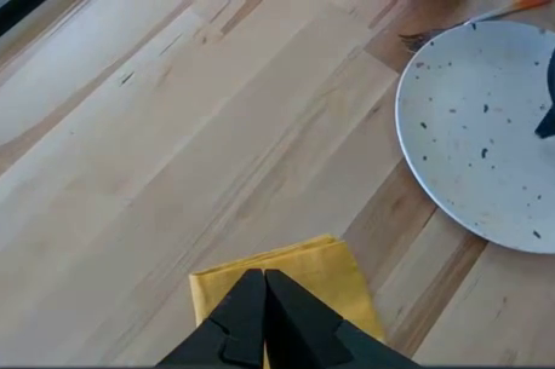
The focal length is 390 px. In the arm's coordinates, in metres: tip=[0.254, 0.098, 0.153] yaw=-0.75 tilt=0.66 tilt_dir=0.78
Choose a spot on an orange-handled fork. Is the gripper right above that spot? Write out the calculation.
Orange-handled fork: at (425, 35)
Spot straight below the gripper: (242, 323)
Offset right in the image ~ 0.162 m
Offset up in the image ~ 0.247 m
Image right, in the arm's axes = (cos(yaw), sin(yaw)) = (cos(-0.75), sin(-0.75)) = (0.732, -0.682)
Image up, in the arm's axes = (-sin(yaw), cos(yaw)) = (0.682, 0.732)
Move = offset right * image right + offset up * image up = 0.162 * (0.732, -0.682) + 0.247 * (0.682, 0.732) = (0.287, 0.070) m
Target = tip + move = (0.254, 0.098) + (0.287, 0.070) = (0.541, 0.168) m
Distance to move = sqrt(0.287**2 + 0.070**2) = 0.295 m
Lined up (within 0.02 m)? 0.295 >= 0.02, so no
